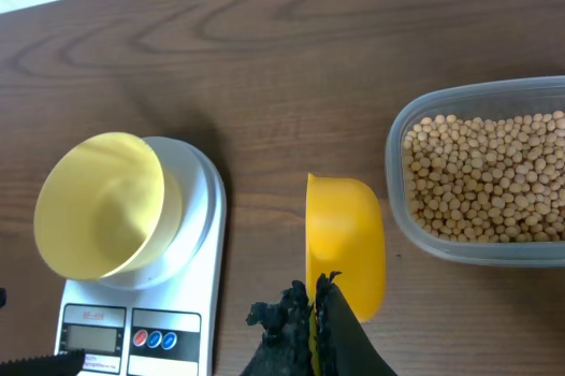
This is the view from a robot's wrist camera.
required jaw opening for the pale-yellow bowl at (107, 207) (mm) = 116
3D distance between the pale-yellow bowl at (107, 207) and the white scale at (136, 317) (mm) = 102
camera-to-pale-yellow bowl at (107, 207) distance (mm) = 318
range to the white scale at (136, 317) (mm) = 300
